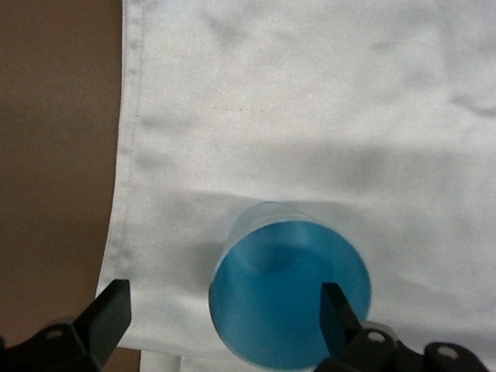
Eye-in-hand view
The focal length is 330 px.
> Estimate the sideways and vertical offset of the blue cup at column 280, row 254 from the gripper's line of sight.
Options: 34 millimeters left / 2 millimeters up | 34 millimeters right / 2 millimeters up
34 millimeters right / 2 millimeters up
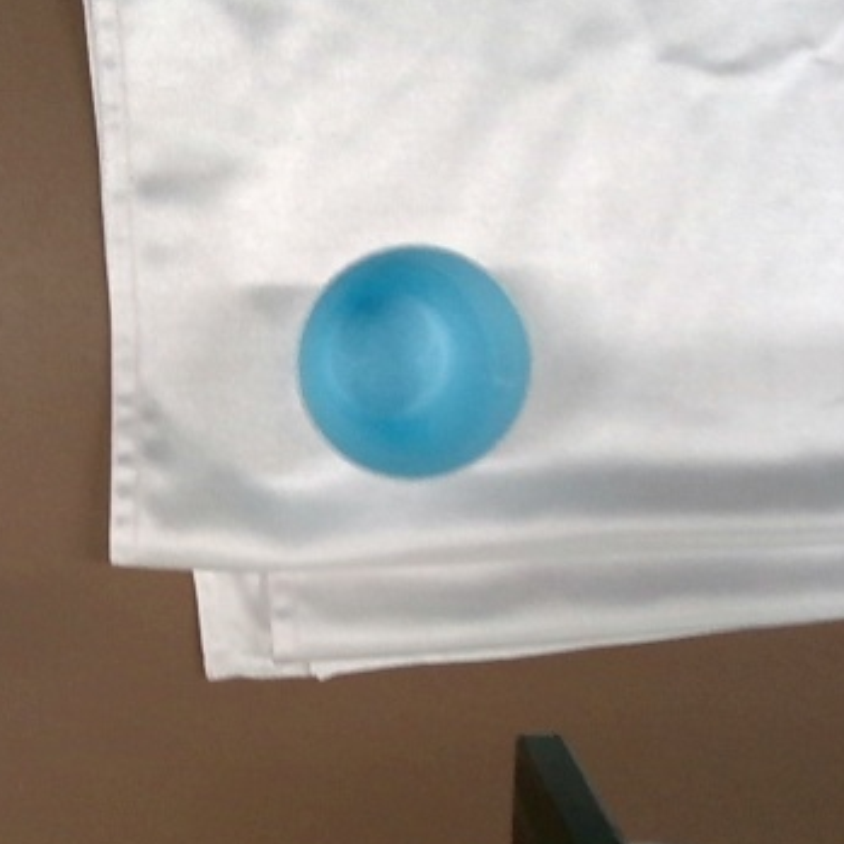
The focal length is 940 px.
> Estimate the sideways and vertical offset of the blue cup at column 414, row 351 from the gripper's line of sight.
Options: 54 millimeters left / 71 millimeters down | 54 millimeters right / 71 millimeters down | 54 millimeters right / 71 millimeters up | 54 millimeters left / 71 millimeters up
54 millimeters right / 71 millimeters up
